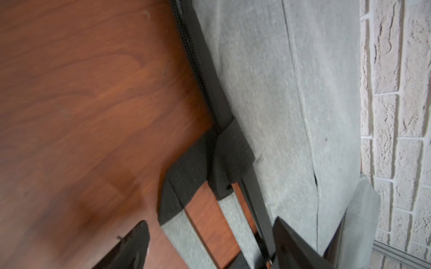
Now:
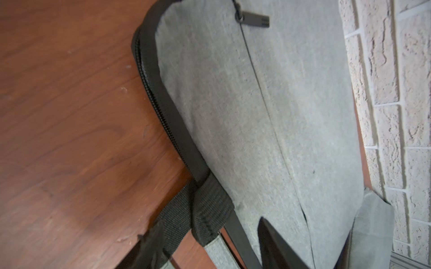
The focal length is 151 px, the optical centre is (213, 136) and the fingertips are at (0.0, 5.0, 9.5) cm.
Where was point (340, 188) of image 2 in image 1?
[344, 162]
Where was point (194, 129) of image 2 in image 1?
[221, 66]
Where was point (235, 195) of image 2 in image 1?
[256, 146]
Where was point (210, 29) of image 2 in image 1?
out of view
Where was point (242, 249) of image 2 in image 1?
[256, 206]
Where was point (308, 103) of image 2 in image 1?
[327, 67]
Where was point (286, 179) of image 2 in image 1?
[302, 140]
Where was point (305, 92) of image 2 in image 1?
[325, 55]
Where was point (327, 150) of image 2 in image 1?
[338, 121]
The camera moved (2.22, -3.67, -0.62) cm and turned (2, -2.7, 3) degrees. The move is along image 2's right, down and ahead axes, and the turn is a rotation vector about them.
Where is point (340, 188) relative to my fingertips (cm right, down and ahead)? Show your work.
Same point in image 1: (344, 162)
Lens distortion: small, but non-square pixels can throw off triangulation
Estimated depth ≈ 23.9 cm
Right of the camera ≈ 20.2 cm
Down from the camera ≈ 7.7 cm
Offset = (right, down, depth) - fingertips = (20.2, 7.7, 23.9) - (0.0, 5.0, 9.5) = (20.2, 2.7, 14.4) cm
Between the fingers? no
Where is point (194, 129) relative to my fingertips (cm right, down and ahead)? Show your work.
Same point in image 1: (221, 66)
Lens distortion: small
With the camera's turn undone = (221, 66) rotated by (-2, 2.7, -3) degrees = (224, 72)
Disparity in y = 72 - 129 = -57 px
Pixels from centre = 72 - 136 = -64 px
Depth = (focal length · move down - pixels from centre · move ahead) / disparity = (151 · (-3.67) - (-64) · (-0.62)) / (-57) = (-554.17 - 39.68) / (-57) = -593.85 / (-57) = 10.4 cm
Right of the camera = (x - centre x) · depth / focal length = (194 - 213) · 10.4 / 151 = -1.3 cm
Down from the camera = (y - centre y) · depth / focal length = (129 - 136) · 10.4 / 151 = -0.5 cm
Offset = (right, down, depth) - fingertips = (-1.3, -0.5, 10.4) - (0.0, 5.0, 9.5) = (-1.3, -5.5, 0.9) cm
Between the fingers? no
